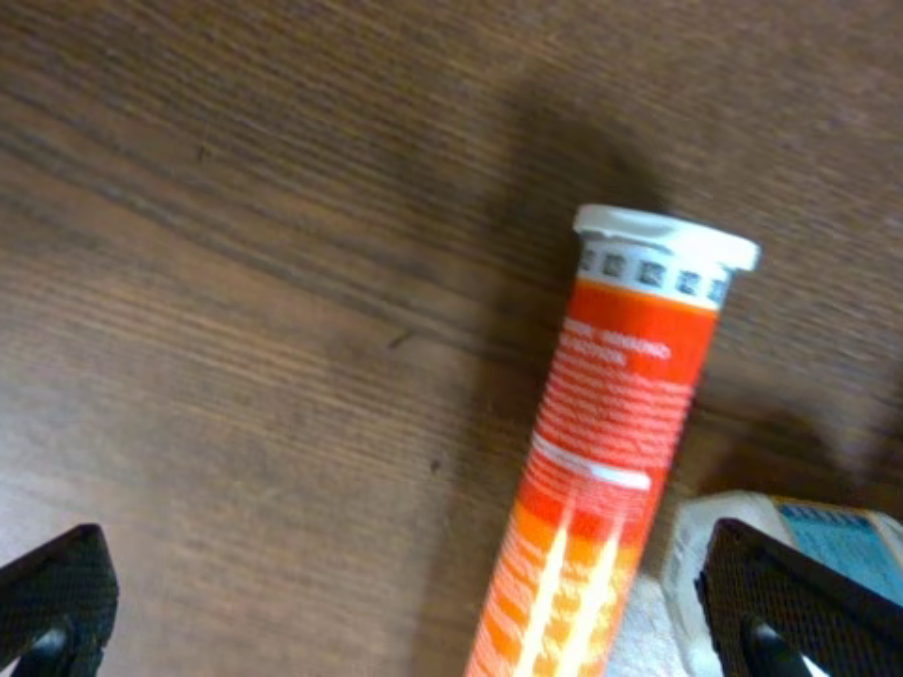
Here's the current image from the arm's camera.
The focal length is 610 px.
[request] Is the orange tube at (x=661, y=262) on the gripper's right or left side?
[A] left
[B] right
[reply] B
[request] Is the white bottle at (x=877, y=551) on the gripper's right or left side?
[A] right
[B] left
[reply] A
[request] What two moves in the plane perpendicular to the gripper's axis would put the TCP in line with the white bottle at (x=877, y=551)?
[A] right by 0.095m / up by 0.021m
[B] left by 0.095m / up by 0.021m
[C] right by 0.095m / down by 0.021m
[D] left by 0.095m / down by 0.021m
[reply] C
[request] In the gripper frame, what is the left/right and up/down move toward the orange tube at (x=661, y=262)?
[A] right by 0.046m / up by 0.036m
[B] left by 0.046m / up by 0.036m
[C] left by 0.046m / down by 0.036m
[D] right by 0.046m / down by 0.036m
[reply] A
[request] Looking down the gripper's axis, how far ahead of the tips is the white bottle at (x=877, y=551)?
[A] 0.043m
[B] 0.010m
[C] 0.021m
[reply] C
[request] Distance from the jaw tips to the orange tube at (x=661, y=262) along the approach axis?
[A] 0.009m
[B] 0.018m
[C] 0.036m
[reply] C
